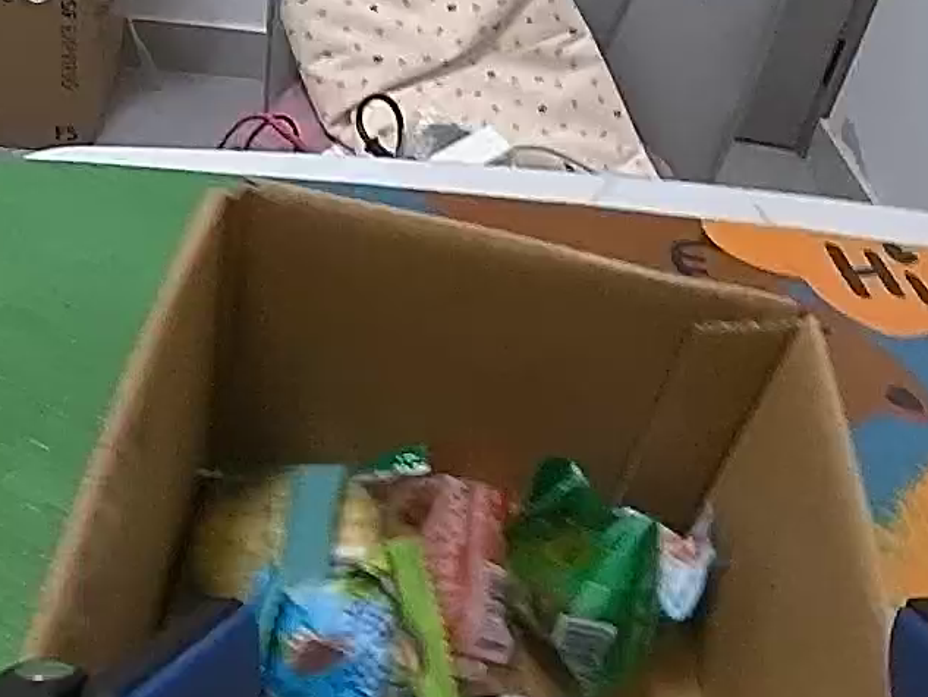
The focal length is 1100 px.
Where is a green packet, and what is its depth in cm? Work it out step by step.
Position in the image: (591, 570)
Endpoints: (509, 532), (656, 636)
Span in pixels = sqrt((656 - 509)^2 + (636 - 532)^2) = 180 px
Actual span: about 4.4 cm
Depth = focal length * actual span / span in pixels = 1100 * 4.4 / 180 = 26.9 cm
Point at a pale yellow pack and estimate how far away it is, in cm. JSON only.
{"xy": [247, 533], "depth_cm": 25.7}
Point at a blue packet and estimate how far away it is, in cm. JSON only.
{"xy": [327, 665], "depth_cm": 20.6}
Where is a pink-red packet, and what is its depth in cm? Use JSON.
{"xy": [466, 562], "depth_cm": 27.4}
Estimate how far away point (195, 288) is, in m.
0.234
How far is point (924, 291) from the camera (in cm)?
50.1
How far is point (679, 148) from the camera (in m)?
0.989
